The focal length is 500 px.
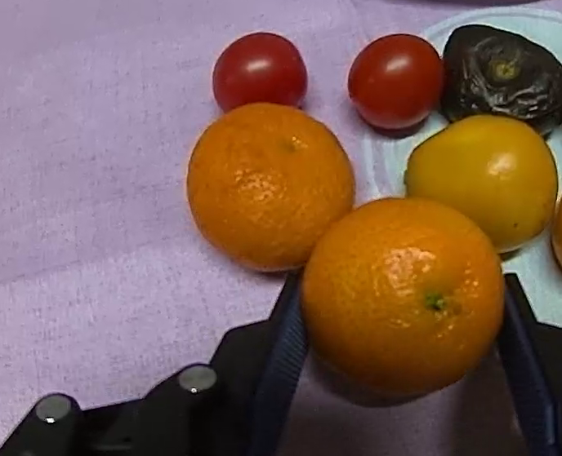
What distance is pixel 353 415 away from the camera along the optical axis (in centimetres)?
11.7

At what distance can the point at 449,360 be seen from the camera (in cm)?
9.5

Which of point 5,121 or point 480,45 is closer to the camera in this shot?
point 480,45

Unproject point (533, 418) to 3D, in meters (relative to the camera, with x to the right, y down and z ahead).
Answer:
(0.042, 0.036, 0.076)

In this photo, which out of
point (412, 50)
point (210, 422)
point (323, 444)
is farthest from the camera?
point (412, 50)

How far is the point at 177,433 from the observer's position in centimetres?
7.3

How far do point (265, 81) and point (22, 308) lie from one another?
101mm

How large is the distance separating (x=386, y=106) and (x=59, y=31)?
0.148 m

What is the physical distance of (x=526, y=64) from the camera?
142 millimetres

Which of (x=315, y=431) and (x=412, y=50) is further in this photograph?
(x=412, y=50)

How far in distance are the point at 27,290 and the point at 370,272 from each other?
0.105m

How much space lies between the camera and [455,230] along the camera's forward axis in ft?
0.327

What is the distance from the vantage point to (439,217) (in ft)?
0.334

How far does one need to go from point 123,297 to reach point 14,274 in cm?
4.0

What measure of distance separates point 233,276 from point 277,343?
1.72 inches

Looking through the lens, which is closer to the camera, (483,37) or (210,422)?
(210,422)

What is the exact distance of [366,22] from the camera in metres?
0.183

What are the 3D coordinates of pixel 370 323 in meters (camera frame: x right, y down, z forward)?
(0.017, 0.019, 0.095)

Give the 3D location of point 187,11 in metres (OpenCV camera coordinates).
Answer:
(-0.042, -0.088, 0.193)

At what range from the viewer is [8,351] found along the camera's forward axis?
13.0 centimetres

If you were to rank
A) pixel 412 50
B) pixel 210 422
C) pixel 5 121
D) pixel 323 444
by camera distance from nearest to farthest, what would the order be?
pixel 210 422 → pixel 323 444 → pixel 412 50 → pixel 5 121

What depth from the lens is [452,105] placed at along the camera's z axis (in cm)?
14.9

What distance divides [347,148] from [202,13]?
0.295 feet
